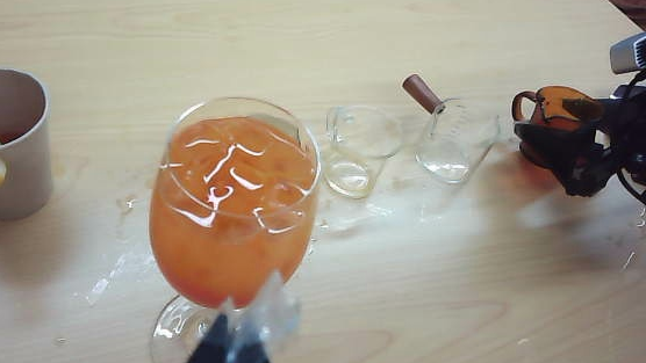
In this image, the beige cup located at (7, 100) sits on the gripper's left.
The beige cup located at (7, 100) lies at roughly 0.38 m from the camera.
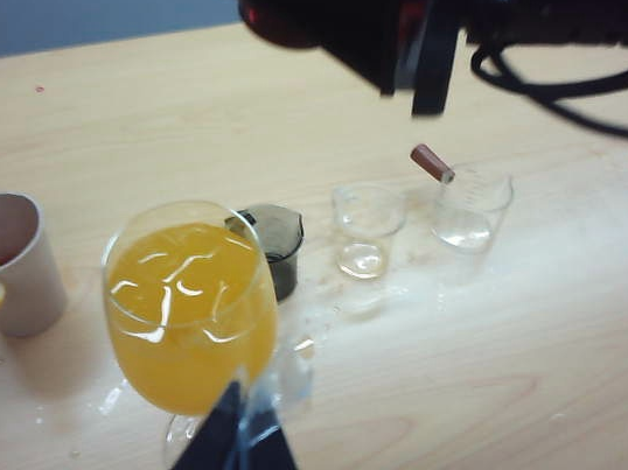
In this image, the beige cup sits on the gripper's left.
The beige cup lies at roughly 0.40 m from the camera.
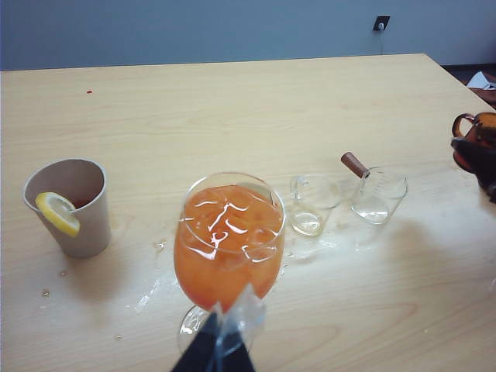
In this image, the measuring cup located at (315, 193) sits on the gripper's right.
The measuring cup located at (315, 193) lies at roughly 0.52 m from the camera.
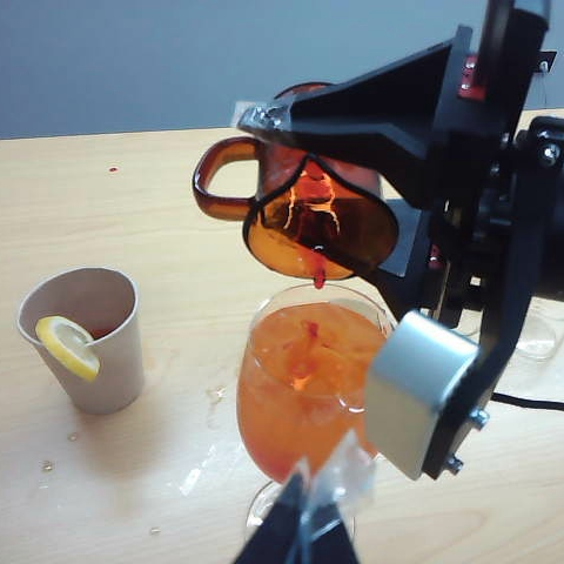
In this image, the beige cup located at (96, 299) sits on the gripper's left.
The beige cup located at (96, 299) lies at roughly 0.40 m from the camera.
